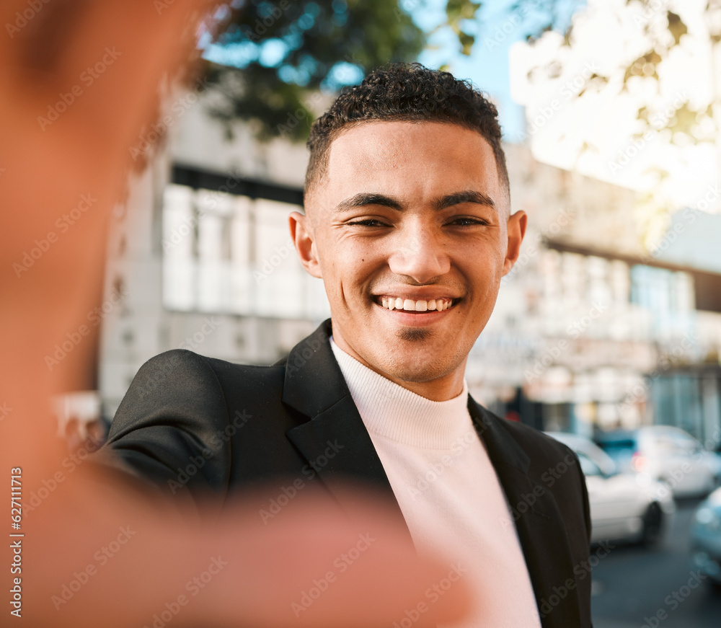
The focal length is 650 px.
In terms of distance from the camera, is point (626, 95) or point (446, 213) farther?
point (626, 95)

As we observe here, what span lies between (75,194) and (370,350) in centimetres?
126

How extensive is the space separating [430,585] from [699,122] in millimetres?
3345

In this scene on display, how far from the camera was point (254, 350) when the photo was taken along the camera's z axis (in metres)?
11.4

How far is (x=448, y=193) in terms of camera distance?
142 cm

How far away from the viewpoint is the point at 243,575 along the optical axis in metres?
0.55

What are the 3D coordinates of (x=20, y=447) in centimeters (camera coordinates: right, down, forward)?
(-19, 7, 36)

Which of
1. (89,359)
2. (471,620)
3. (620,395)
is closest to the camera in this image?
(89,359)

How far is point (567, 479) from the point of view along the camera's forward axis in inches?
76.5

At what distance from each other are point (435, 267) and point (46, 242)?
1164mm

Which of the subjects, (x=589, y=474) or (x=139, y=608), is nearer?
(x=139, y=608)

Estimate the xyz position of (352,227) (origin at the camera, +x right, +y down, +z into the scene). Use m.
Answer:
(-0.02, -0.20, 1.49)

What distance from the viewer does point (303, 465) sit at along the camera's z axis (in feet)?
4.26

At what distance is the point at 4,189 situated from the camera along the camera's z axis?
31cm

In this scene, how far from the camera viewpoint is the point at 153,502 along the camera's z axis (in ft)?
1.72

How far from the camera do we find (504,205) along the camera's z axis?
1.70 metres

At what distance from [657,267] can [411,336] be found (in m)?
23.1

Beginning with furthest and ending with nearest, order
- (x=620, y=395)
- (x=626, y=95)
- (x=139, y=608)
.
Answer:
(x=620, y=395) > (x=626, y=95) > (x=139, y=608)

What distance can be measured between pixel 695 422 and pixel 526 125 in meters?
22.8

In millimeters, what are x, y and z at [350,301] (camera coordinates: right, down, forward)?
(-23, -31, 1541)

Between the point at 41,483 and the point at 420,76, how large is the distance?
1.47 meters

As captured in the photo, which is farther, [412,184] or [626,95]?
[626,95]

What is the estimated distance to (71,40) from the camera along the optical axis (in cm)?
31
